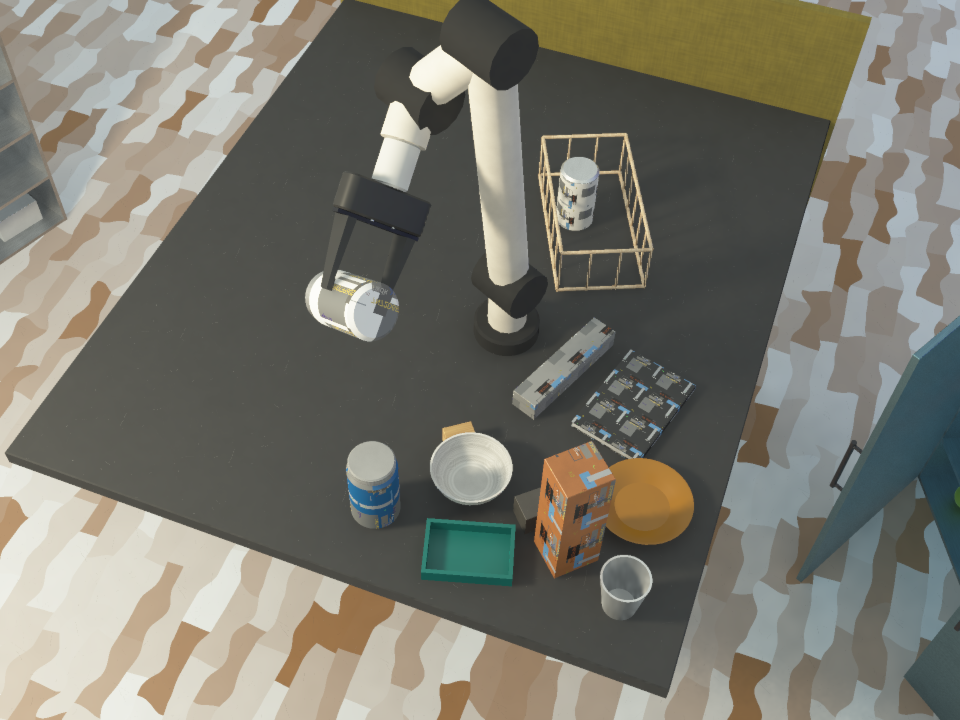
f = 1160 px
### Of the can at (577, 193) and the jar at (373, 484), which is a longer way from the camera?
The can.

### Say the depth of the bowl at (471, 468). Use metres.
Approx. 1.74 meters.

### Guess how far the box at (573, 508) is from the lens. Use metres.
Approx. 1.49 meters.

### closest to cam between point (458, 442) and point (489, 98)?
Point (489, 98).

### For point (364, 146) and point (945, 82), whose distance to the camera is larger?
Point (945, 82).

